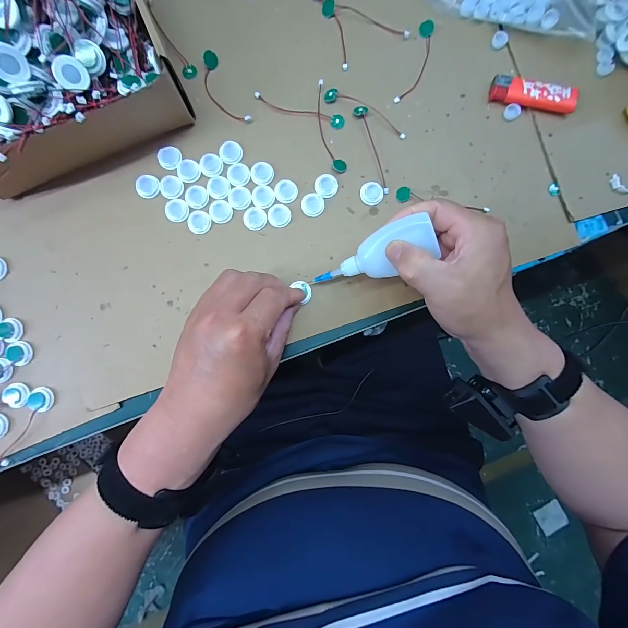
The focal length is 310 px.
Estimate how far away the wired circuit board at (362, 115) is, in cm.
30.6
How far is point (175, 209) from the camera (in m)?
0.30
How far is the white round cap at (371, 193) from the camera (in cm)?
30.5
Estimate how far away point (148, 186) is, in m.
0.30
